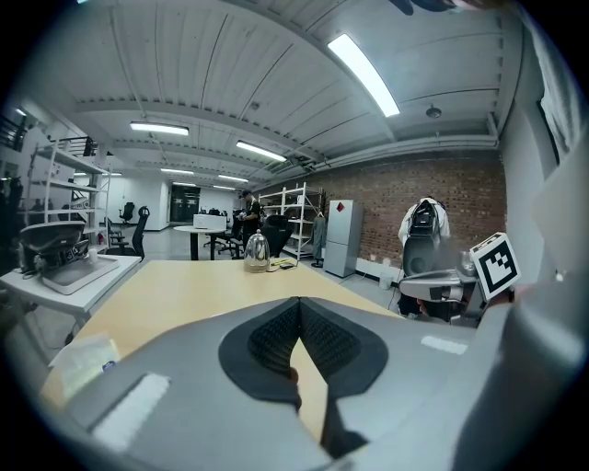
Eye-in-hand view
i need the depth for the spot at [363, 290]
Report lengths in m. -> 2.10 m
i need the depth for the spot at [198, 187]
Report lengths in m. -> 4.65 m
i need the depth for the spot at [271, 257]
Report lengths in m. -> 1.63 m
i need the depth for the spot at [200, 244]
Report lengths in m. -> 3.69 m
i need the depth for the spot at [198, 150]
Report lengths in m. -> 3.03 m
